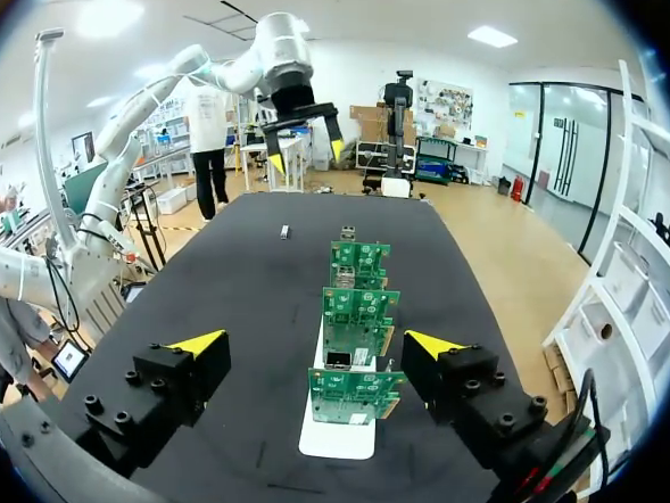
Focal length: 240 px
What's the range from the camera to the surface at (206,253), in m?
Estimated at 0.495m.
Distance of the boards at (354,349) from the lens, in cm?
Depth: 24.3cm.
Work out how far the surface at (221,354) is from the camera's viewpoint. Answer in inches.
Its depth is about 3.4in.
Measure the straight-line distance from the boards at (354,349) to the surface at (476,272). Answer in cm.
181.1cm or so.
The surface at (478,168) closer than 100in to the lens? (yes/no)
No.
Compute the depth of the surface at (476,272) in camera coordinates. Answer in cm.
Close to 167.7cm.
